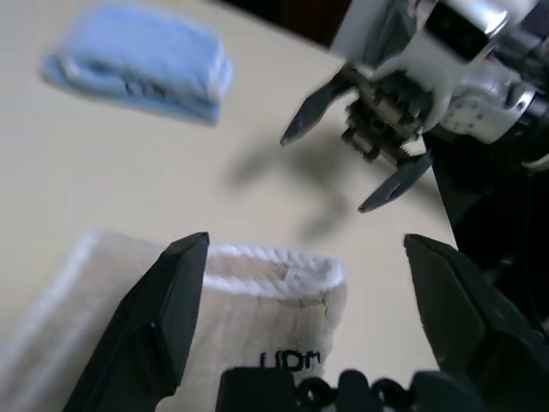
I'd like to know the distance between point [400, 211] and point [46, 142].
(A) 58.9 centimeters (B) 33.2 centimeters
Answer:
B
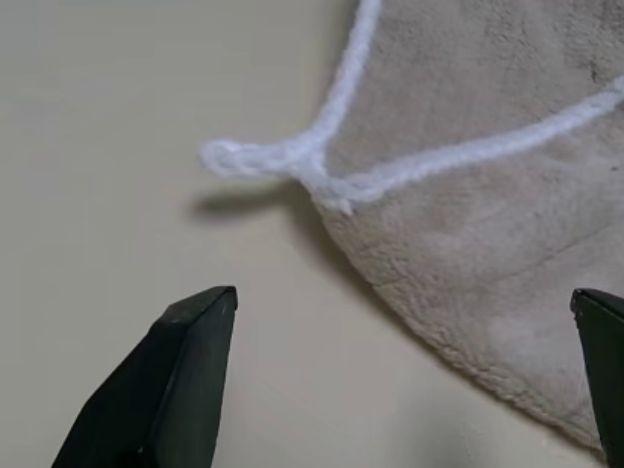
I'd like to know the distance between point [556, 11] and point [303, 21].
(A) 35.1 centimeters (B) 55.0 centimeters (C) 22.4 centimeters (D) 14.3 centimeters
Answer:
D
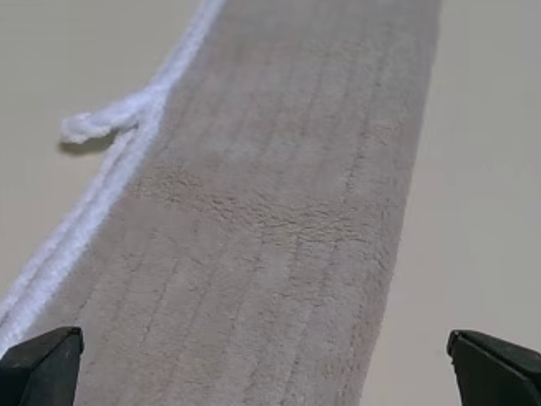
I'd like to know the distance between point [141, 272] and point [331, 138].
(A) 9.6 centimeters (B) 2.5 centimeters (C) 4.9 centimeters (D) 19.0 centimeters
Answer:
A
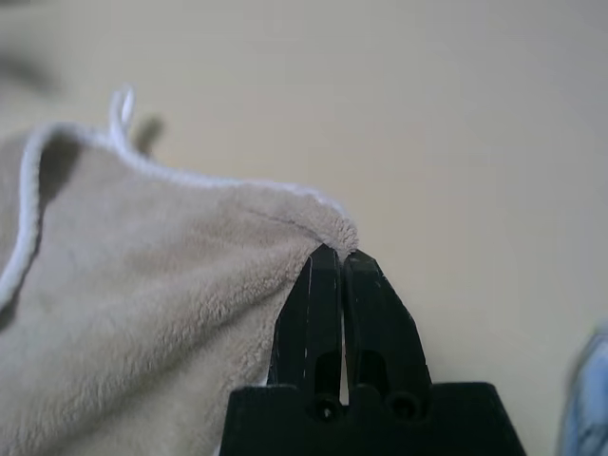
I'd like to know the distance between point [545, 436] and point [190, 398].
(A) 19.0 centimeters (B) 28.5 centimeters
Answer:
A
